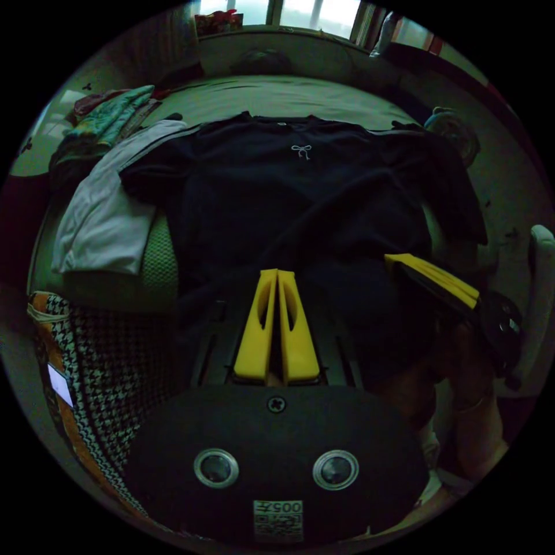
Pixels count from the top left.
Tell me which of the spot at (167, 215) and the spot at (309, 365) is more distant from the lens.
spot at (167, 215)
Distance to the spot at (334, 181) exceeds distance to the spot at (310, 404) by how much, in m? Number only.
0.186
Is the spot at (170, 215) more remote from the camera than the spot at (313, 152)?
No.
i need the depth for the spot at (173, 230)
In m, please. Number only.
0.204
